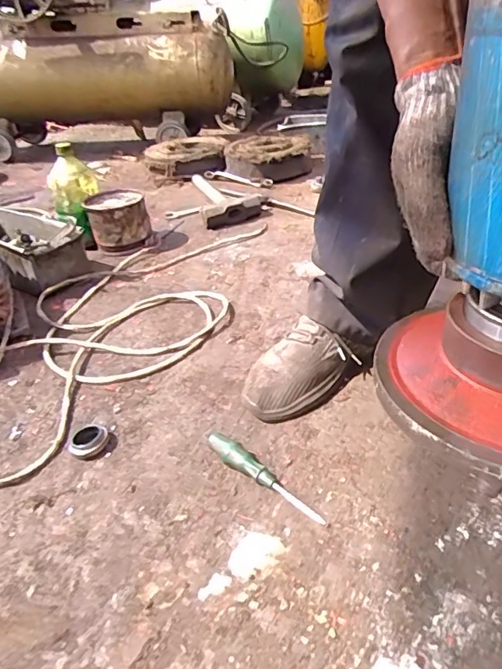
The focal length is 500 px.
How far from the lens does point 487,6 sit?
0.742ft

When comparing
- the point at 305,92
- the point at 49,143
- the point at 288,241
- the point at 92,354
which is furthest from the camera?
the point at 305,92

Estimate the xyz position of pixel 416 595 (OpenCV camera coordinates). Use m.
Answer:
(0.138, 0.214, 0.411)

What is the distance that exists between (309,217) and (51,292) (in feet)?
1.812

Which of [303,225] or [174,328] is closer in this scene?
[174,328]

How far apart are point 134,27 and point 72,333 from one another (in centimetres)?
109.0

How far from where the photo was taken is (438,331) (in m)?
0.385

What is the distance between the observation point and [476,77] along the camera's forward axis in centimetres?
24.4

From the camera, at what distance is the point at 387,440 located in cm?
54.4

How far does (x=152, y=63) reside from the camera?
1.458 meters

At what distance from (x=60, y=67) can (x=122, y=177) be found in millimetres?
334

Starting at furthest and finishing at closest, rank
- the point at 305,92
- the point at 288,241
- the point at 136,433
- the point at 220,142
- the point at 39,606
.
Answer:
the point at 305,92
the point at 220,142
the point at 288,241
the point at 136,433
the point at 39,606

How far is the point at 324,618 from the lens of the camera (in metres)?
0.411

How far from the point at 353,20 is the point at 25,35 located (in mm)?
1357

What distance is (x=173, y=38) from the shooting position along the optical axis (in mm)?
1464

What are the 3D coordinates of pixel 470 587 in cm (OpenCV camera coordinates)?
(18.2, 20.8, 40.7)

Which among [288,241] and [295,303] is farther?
[288,241]

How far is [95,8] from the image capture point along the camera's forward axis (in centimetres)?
151.5

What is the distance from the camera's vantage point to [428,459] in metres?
0.512

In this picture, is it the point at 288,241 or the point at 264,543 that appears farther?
the point at 288,241

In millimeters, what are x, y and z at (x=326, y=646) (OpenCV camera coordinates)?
(60, 238, 394)

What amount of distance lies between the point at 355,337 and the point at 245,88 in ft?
4.444

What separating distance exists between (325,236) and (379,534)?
1.079 ft
